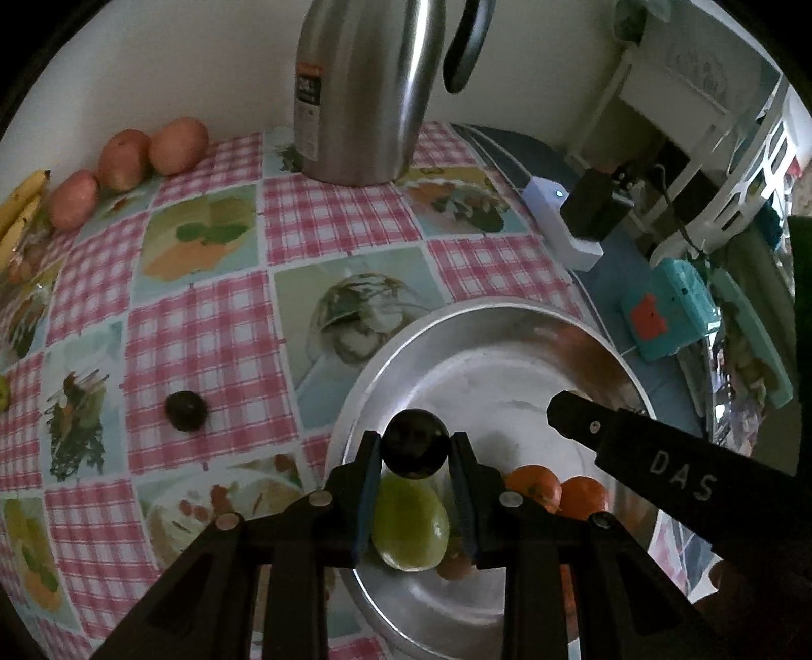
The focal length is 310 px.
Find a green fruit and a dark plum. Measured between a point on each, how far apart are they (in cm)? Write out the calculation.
Green fruit: at (411, 523), depth ≈ 12.7 cm
Dark plum: at (416, 443), depth ≈ 11.4 cm
Offset across the image ≈ 4.3 cm
Depth offset = 12.7 − 11.4 = 1.3 cm
Total distance = √(offset across the image² + depth offset²) = √(4.3² + 1.3²) = 4.5 cm
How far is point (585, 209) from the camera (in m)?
0.23
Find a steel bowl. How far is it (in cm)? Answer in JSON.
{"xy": [457, 325], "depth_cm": 18.2}
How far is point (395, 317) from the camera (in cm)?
20.6
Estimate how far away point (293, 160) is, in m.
0.26
